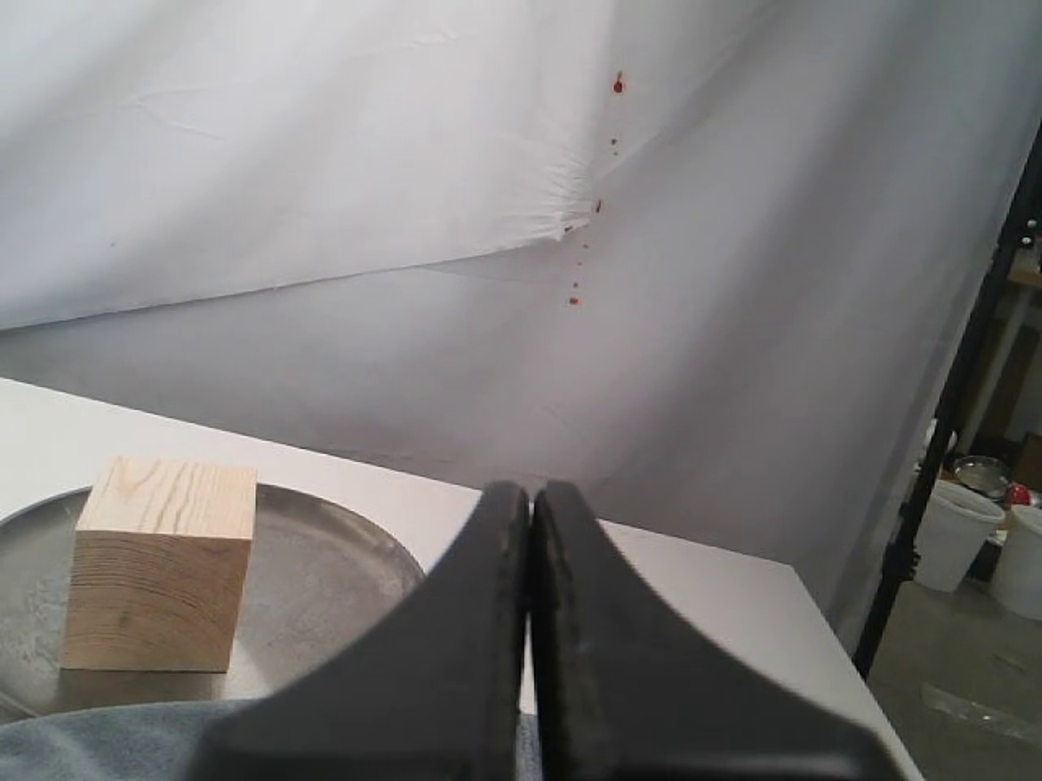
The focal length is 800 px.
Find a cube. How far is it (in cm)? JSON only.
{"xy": [160, 562], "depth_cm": 39.4}
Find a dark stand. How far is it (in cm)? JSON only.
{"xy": [945, 409], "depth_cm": 96.3}
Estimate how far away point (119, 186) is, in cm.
90.5
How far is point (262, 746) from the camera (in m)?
0.052
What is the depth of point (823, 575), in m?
1.059
